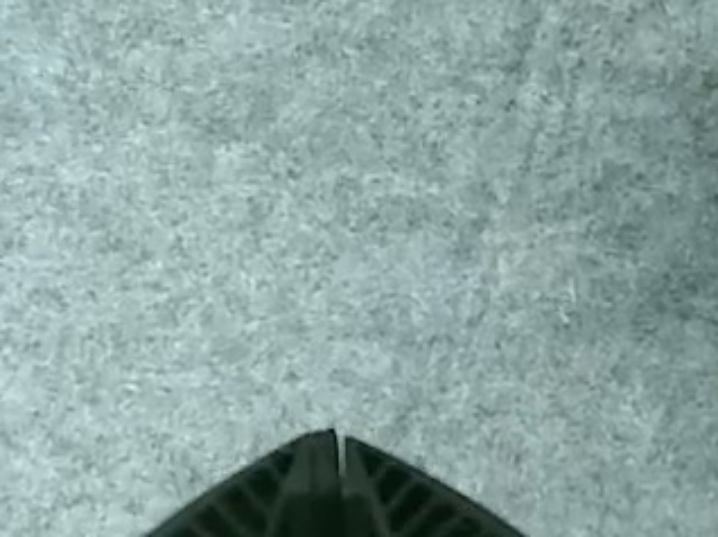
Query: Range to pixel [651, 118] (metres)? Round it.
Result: 0.23 m, roughly.
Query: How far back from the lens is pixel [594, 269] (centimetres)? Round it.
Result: 23 cm.
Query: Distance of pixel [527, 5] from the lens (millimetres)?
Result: The depth is 229 mm.
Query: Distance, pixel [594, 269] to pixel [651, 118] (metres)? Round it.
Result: Around 0.04 m.
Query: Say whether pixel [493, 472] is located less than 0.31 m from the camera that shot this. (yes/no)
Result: Yes
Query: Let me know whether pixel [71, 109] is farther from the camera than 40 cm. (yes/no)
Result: No
